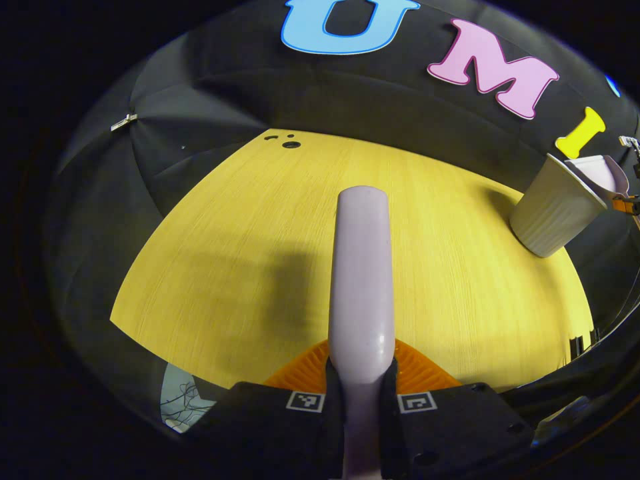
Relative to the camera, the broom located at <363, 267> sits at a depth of 12 centimetres.
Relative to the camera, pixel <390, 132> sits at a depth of 55 centimetres.
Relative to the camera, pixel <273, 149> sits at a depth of 55 centimetres.
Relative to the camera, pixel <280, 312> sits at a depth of 26 centimetres.
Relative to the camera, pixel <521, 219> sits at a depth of 35 centimetres.
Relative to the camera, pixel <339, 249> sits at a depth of 13 centimetres.
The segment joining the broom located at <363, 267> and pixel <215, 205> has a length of 37 centimetres.
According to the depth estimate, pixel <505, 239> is 36 centimetres from the camera.
